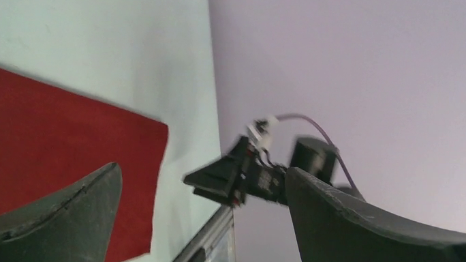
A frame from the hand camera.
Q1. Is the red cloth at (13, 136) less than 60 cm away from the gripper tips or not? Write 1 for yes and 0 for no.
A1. 1

